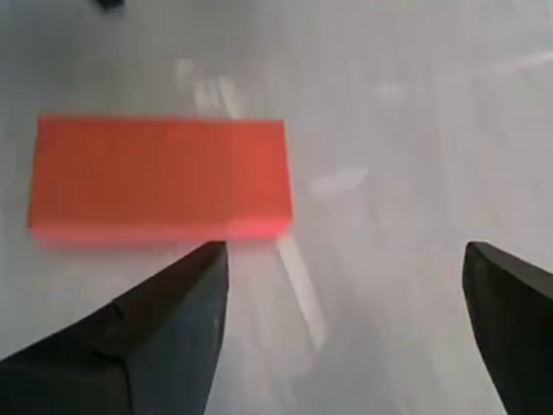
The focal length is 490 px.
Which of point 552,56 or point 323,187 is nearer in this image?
point 323,187

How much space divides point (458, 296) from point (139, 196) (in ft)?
0.315

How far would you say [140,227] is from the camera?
0.407ft

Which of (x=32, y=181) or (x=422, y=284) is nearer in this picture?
(x=32, y=181)

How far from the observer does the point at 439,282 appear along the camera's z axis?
14.6 cm

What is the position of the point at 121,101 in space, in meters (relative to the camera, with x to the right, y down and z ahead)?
(-0.045, -0.031, 0.144)

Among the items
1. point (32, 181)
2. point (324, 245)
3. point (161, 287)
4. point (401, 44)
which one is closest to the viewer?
point (161, 287)

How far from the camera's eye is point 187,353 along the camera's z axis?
0.079 meters

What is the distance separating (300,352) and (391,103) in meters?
0.086

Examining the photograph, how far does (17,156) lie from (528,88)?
0.565 feet

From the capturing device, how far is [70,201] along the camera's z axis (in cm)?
12.2

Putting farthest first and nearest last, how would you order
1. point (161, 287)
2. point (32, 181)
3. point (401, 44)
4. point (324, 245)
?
1. point (401, 44)
2. point (324, 245)
3. point (32, 181)
4. point (161, 287)

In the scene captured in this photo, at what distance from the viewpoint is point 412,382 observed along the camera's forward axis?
13.5 cm

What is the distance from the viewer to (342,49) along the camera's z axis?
166 millimetres

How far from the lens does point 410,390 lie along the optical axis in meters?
0.134

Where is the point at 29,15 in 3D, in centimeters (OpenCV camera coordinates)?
(-7.4, -5.8, 14.7)

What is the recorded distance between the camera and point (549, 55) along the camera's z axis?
18.5cm

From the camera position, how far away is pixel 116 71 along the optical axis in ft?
0.482

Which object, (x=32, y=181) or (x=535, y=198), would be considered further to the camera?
(x=535, y=198)

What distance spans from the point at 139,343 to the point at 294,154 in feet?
0.313

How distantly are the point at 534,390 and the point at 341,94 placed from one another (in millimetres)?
107

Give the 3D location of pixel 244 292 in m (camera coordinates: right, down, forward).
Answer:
(-0.008, 0.023, 0.134)

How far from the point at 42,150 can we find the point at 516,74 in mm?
162
